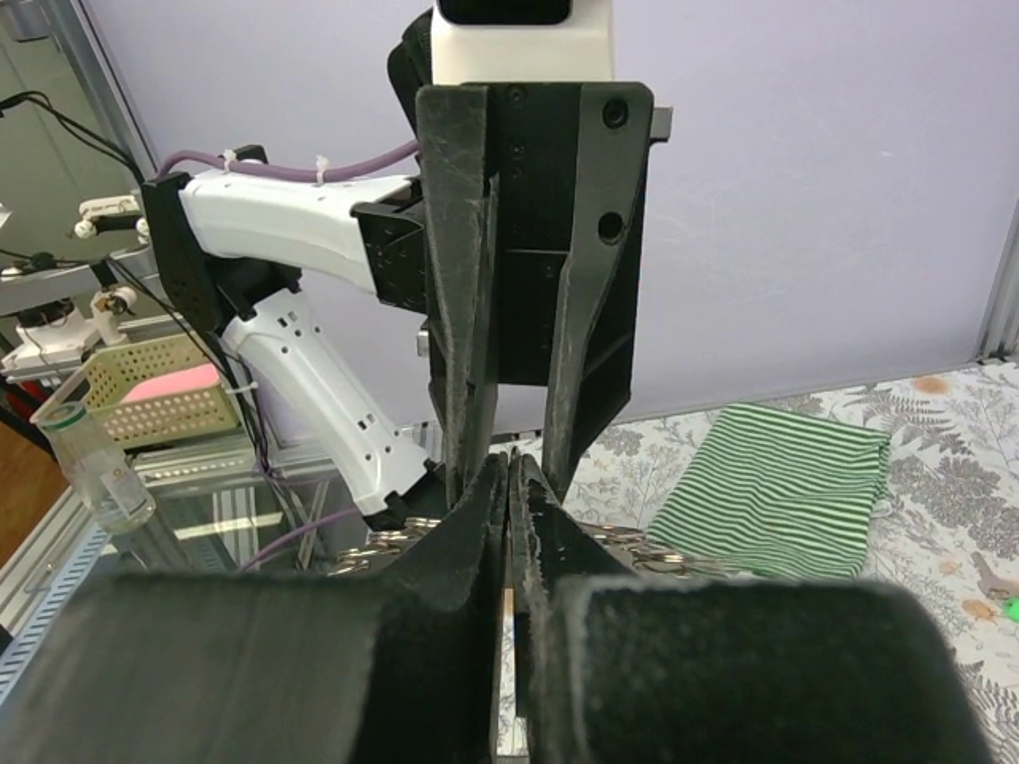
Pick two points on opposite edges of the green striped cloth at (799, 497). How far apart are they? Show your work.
Physical span ≈ 18.7 cm
Edge pixels: (684, 472), (870, 514)
Span in pixels = √((870 − 684)² + (514 − 472)²) = 191 px
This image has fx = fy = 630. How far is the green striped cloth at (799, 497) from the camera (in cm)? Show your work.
Depth = focal length × physical span ÷ span in pixels = 630 × 18.7 ÷ 191 = 61.7 cm
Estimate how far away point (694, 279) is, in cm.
78.6
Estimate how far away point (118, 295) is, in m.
1.213
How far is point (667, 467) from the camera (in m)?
0.730
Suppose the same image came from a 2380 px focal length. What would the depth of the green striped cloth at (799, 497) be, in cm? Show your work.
Depth = focal length × physical span ÷ span in pixels = 2380 × 18.7 ÷ 191 = 233.0 cm
